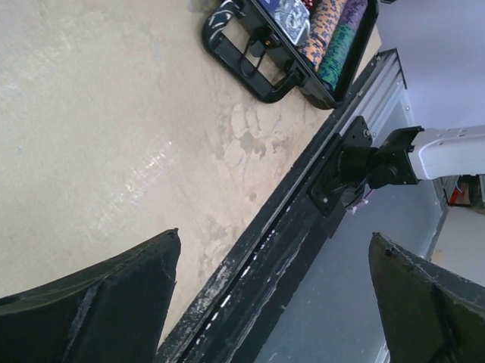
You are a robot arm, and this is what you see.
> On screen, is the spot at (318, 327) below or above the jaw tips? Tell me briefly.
The spot at (318, 327) appears below the jaw tips in the photo.
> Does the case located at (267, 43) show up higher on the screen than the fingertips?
Yes.
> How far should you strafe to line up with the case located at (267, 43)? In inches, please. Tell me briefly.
0.8 in left, more or less.
